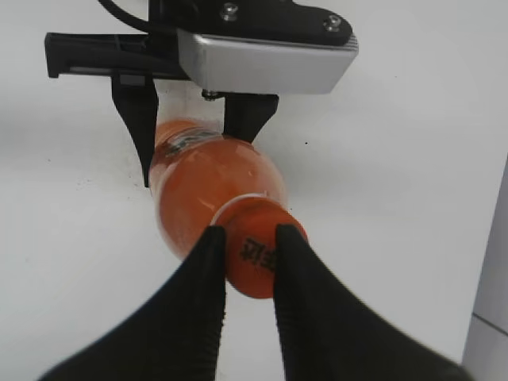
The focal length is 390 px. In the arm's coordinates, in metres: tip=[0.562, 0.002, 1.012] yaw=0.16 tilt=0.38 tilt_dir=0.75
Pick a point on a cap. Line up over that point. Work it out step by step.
Cap: at (254, 262)
Where the gripper would land: (252, 257)
Offset right in the picture ≈ -0.003 m
Offset up in the picture ≈ 0.002 m
Picture right, in the arm's axes = (cos(yaw), sin(yaw)) = (cos(0.16), sin(0.16)) = (0.987, 0.159)
Picture up, in the arm's axes = (-sin(yaw), cos(yaw)) = (-0.159, 0.987)
Move = offset right × picture right + offset up × picture up = -0.003 × (0.987, 0.159) + 0.002 × (-0.159, 0.987) = (-0.003, 0.001) m
Target = tip + move = (0.562, 0.002) + (-0.003, 0.001) = (0.559, 0.003) m
Length of the move = √((-0.003)² + 0.001²) = 0.003 m
Lined up already (within 0.02 m)? 0.003 < 0.02, so yes
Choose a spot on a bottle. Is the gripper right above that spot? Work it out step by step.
Bottle: at (206, 190)
Where the gripper would land: (252, 257)
Offset right in the picture ≈ -0.008 m
Offset up in the picture ≈ 0.014 m
Picture right, in the arm's axes = (cos(yaw), sin(yaw)) = (cos(0.16), sin(0.16)) = (0.987, 0.159)
Picture up, in the arm's axes = (-sin(yaw), cos(yaw)) = (-0.159, 0.987)
Move = offset right × picture right + offset up × picture up = -0.008 × (0.987, 0.159) + 0.014 × (-0.159, 0.987) = (-0.010, 0.013) m
Target = tip + move = (0.562, 0.002) + (-0.010, 0.013) = (0.552, 0.015) m
Length of the move = √((-0.010)² + 0.013²) = 0.016 m
Lined up (within 0.02 m)? 0.016 < 0.02, so yes
